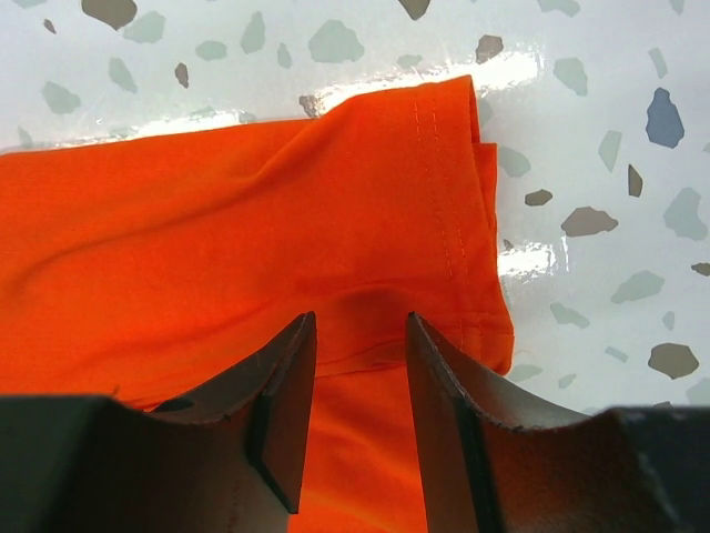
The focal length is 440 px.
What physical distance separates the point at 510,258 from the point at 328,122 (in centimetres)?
8.9

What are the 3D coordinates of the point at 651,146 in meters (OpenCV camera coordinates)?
(0.108, -0.048, 0.161)

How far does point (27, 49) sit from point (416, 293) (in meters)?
0.18

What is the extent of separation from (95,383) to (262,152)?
133 mm

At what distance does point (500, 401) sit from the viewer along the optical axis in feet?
0.25

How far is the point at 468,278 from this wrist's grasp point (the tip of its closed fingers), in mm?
50

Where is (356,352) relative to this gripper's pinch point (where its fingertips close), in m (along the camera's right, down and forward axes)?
(-0.002, 0.015, 0.035)

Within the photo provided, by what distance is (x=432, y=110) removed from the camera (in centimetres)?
14.3

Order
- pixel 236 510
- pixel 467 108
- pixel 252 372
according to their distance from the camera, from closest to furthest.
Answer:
pixel 236 510 → pixel 252 372 → pixel 467 108

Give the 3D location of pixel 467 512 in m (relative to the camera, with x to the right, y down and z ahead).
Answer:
(0.017, 0.038, 0.070)

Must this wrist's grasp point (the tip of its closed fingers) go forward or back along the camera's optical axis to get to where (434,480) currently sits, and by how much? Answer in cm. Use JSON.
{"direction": "back", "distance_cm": 5.7}

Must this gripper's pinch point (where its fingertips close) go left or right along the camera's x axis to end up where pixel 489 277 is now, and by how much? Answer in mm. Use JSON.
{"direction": "right", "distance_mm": 50}

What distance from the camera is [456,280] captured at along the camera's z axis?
17.1 cm

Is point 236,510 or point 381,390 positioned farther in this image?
point 381,390

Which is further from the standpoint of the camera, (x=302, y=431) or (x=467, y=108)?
(x=467, y=108)

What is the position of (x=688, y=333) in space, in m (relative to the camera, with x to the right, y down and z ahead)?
(0.136, 0.025, 0.181)

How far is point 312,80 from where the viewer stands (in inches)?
6.41

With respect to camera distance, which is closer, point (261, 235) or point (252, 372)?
point (252, 372)

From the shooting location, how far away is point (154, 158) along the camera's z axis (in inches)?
6.66

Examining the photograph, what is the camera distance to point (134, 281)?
18.2 cm

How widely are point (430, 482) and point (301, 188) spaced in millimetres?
112

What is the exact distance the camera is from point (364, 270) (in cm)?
17.6

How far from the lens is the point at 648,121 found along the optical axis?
0.522ft

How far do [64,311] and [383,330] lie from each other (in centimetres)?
13.8

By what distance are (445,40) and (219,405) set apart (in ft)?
0.48

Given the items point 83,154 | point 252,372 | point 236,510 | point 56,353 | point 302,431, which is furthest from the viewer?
point 56,353

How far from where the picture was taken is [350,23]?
0.16 m
